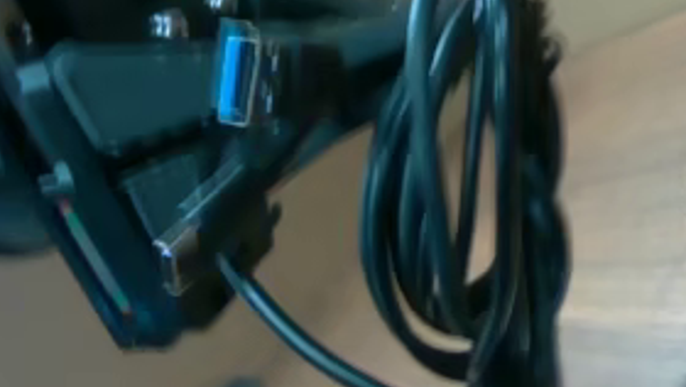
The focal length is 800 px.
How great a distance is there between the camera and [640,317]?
47.0 cm

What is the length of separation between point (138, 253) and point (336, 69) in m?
0.058

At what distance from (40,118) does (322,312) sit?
84.2cm

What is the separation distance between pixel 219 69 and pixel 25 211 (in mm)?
62

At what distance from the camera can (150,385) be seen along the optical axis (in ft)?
3.206

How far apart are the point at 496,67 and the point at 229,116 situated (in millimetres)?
54

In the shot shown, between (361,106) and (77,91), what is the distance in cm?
5.4

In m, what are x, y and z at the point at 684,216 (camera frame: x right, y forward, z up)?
(0.229, 0.507, -0.017)

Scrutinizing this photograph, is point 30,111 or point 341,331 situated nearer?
point 30,111

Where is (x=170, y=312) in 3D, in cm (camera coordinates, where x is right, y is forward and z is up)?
(-3.6, 18.4, -2.5)

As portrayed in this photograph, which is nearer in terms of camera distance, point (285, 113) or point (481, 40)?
point (481, 40)

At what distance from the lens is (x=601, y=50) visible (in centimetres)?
86.7

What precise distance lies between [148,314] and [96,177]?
3.3 centimetres

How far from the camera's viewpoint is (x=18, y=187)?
18.2 cm

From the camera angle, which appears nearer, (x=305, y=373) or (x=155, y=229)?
(x=155, y=229)

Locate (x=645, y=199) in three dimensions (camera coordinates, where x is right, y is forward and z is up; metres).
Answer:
(0.224, 0.564, -0.006)

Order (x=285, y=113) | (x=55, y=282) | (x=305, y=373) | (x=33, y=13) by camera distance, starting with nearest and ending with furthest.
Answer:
(x=285, y=113), (x=33, y=13), (x=305, y=373), (x=55, y=282)

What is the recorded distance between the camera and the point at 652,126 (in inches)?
24.89

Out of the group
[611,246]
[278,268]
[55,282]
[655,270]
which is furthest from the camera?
[278,268]

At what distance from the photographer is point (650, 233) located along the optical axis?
52.7cm

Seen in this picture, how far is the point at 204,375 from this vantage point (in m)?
0.993

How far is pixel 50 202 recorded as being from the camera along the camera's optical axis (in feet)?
0.592

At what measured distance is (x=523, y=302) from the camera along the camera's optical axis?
0.149 meters
